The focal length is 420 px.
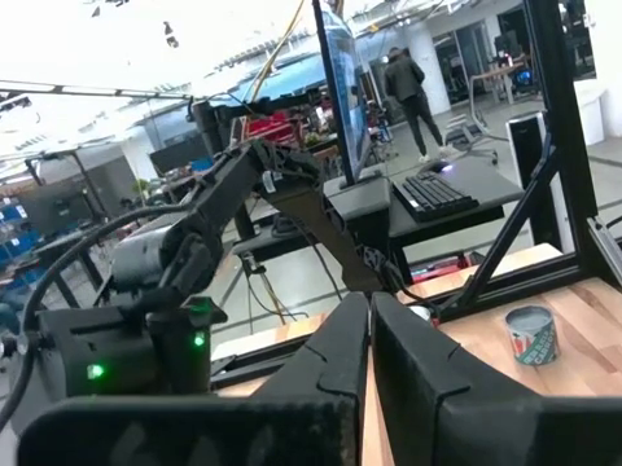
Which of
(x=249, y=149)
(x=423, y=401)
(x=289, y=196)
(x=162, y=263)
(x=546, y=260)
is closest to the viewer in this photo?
(x=423, y=401)

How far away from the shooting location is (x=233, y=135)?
1222 mm

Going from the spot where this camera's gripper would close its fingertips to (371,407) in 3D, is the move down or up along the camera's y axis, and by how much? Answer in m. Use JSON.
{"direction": "down", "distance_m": 0.236}

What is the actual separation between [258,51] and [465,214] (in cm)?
448.4

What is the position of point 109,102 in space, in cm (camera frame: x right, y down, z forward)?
(-228.8, -148.2, 487.2)

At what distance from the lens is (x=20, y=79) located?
12.739ft

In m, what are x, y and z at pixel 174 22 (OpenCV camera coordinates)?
(-1.520, -2.348, 4.746)

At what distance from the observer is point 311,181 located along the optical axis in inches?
20.38

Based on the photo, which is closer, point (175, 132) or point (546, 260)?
point (546, 260)

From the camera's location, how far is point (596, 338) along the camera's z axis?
0.56 meters

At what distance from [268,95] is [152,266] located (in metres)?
1.09

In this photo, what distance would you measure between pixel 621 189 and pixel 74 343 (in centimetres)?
373.8

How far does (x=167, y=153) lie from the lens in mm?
5141

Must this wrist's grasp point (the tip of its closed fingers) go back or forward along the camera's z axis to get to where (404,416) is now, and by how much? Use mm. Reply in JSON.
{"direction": "back", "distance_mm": 36}

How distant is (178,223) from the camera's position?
0.33 metres

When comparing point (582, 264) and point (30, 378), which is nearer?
point (30, 378)

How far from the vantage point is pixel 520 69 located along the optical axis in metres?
4.87

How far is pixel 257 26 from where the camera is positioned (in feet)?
15.80

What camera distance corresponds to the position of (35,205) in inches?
157.40

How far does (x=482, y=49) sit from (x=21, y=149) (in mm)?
5359

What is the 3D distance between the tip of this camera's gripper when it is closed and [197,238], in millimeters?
248

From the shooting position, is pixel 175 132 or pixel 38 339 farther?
pixel 175 132

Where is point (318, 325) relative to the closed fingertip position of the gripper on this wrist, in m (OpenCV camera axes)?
(0.001, 0.177, 0.784)

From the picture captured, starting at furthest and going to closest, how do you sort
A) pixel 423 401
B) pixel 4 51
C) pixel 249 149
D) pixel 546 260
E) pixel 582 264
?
pixel 4 51
pixel 546 260
pixel 582 264
pixel 249 149
pixel 423 401

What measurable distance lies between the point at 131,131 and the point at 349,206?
14.914 feet

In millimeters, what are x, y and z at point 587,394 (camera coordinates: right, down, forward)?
(334, 195, 485)
